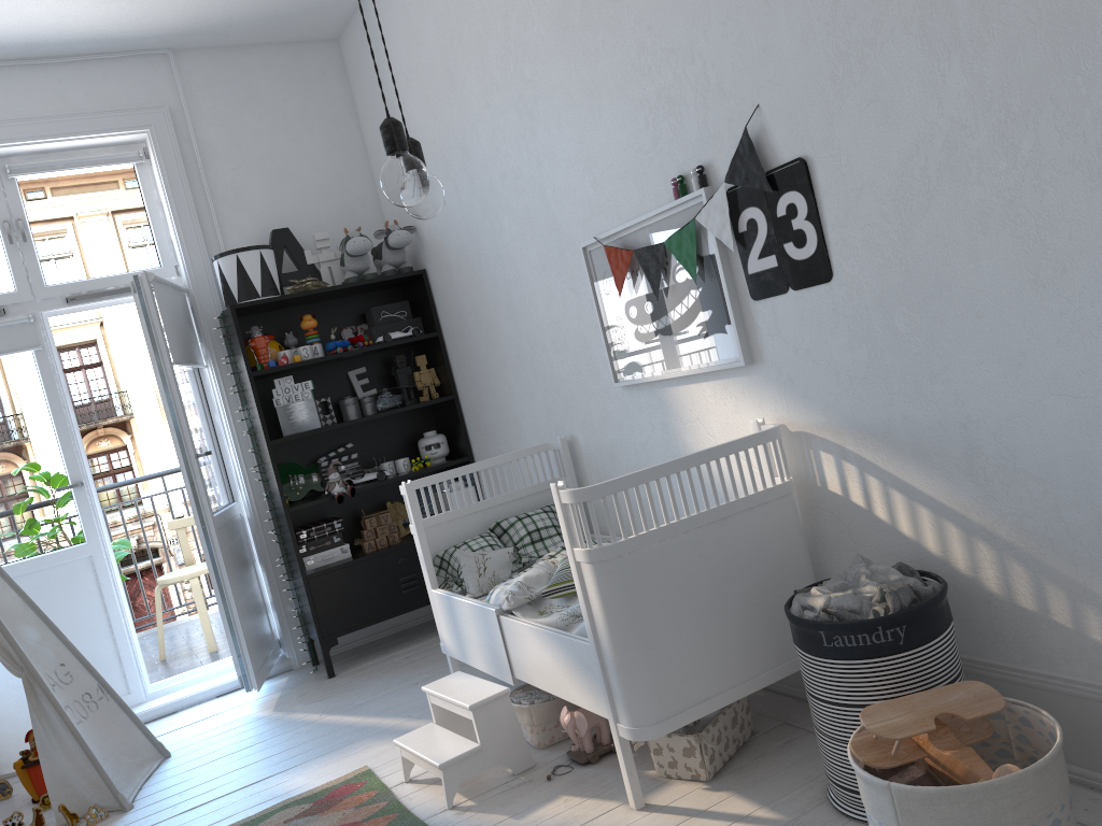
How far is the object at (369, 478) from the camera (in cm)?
441.4
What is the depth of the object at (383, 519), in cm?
456.5
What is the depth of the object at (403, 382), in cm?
461.5
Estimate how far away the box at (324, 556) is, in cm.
437.8
